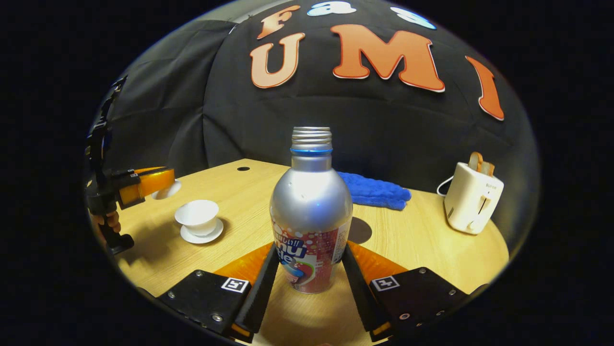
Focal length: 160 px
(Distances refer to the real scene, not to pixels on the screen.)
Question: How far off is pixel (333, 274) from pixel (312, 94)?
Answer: ~568mm

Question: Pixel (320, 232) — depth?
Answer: ~89mm

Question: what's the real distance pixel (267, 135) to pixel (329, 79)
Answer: ~382mm

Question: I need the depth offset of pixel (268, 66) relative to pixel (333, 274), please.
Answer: ~357mm

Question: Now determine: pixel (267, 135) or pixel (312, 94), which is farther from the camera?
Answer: pixel (267, 135)

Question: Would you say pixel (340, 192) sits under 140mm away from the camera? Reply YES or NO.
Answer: YES

